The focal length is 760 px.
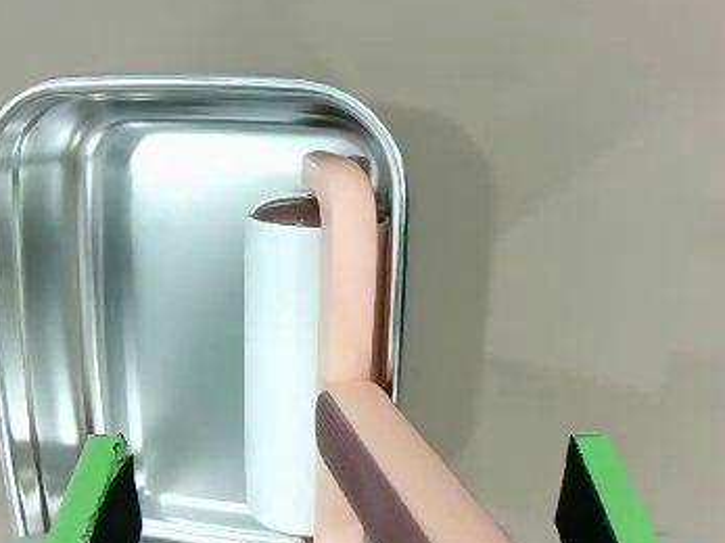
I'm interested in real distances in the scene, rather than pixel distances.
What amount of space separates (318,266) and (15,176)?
10.4cm

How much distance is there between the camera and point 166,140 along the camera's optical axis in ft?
0.830

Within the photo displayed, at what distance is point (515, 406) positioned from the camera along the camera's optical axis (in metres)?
0.262

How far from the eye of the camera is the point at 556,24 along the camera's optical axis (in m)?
0.233

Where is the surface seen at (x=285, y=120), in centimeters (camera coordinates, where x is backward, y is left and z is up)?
(-24.3, 2.5, 4.9)

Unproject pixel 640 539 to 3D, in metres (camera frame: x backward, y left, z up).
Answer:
(-0.107, -0.043, -0.041)

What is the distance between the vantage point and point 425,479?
0.142 m

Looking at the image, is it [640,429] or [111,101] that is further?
[640,429]

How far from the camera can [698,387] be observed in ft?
0.827

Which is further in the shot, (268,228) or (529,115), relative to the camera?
(529,115)

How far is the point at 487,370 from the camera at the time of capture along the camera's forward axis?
260 mm

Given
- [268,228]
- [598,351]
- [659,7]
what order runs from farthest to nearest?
[598,351], [659,7], [268,228]

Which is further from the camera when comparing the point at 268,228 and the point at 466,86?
the point at 466,86

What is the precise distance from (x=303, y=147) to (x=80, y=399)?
0.125 metres

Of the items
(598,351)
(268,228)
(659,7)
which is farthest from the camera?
(598,351)

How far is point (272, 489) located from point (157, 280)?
0.091 meters

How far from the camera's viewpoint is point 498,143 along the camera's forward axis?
24.3 cm

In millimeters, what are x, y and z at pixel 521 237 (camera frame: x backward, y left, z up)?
(-249, -53, 11)

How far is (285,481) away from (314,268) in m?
0.065

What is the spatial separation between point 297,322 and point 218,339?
0.076m

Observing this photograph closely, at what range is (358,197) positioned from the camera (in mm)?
186

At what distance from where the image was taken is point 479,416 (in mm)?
264

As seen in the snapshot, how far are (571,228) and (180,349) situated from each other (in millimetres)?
144
